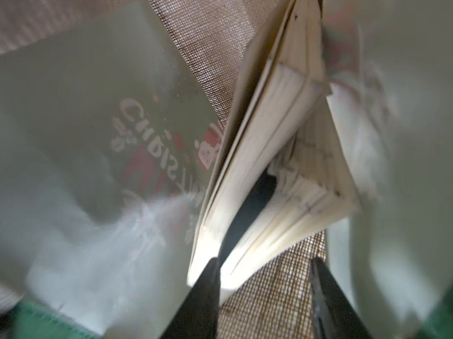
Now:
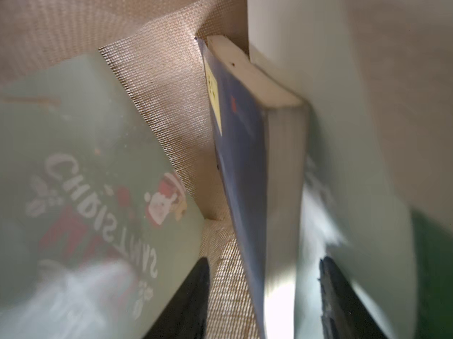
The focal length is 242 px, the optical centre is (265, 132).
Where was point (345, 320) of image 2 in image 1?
on the gripper
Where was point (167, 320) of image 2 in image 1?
on the gripper
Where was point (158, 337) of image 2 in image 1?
on the gripper
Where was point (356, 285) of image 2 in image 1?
moved
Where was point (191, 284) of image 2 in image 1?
on the gripper
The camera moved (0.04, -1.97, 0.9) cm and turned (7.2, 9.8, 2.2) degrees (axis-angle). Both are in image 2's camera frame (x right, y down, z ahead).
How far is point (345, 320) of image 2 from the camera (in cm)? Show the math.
In image 1: it moves with the camera, so can't triangulate
Estimated depth ≈ 6.7 cm
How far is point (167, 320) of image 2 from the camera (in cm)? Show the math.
In image 1: it moves with the camera, so can't triangulate
Estimated depth ≈ 6.5 cm
